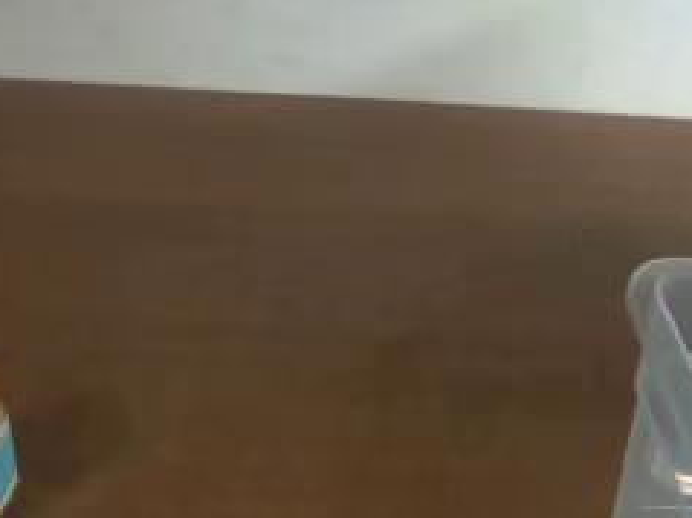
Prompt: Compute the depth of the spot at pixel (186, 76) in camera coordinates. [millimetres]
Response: About 625 millimetres.

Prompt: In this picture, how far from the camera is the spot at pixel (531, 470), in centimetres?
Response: Somewhere near 34.5 centimetres.

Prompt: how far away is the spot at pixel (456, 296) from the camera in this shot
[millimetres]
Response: It's about 437 millimetres away.

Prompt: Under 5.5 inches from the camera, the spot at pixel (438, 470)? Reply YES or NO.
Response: NO

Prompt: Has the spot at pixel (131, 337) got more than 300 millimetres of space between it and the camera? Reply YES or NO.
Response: YES

